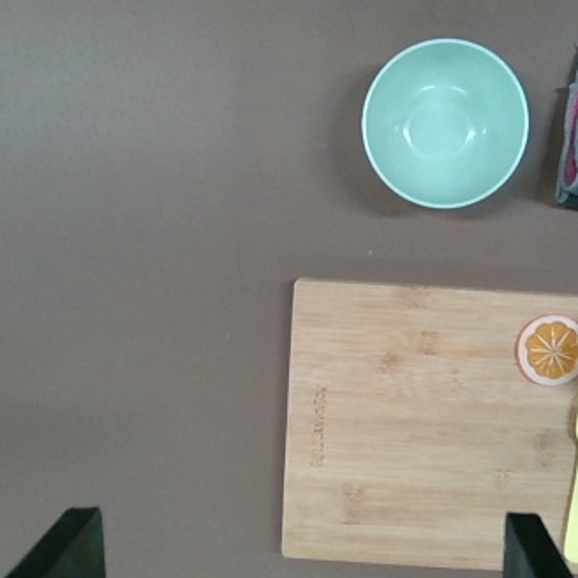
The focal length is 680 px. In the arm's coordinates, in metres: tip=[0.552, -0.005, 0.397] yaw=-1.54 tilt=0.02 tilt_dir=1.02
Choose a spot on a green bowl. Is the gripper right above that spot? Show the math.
Green bowl: at (444, 124)
Where the gripper would land: (346, 305)
Gap right in the image ≈ 0.079 m
Gap up in the image ≈ 0.142 m
Image right, in the arm's axes = (cos(yaw), sin(yaw)) = (cos(-1.54), sin(-1.54)) = (0.031, -1.000)
Image up, in the arm's axes = (-sin(yaw), cos(yaw)) = (1.000, 0.031)
Move = gap right × image right + gap up × image up = 0.079 × (0.031, -1.000) + 0.142 × (1.000, 0.031) = (0.144, -0.075) m
Target = tip + move = (0.552, -0.005) + (0.144, -0.075) = (0.696, -0.080) m
Distance to move = √(0.144² + (-0.075)²) = 0.162 m
Lined up (within 0.02 m)? 0.162 ≥ 0.02, so no
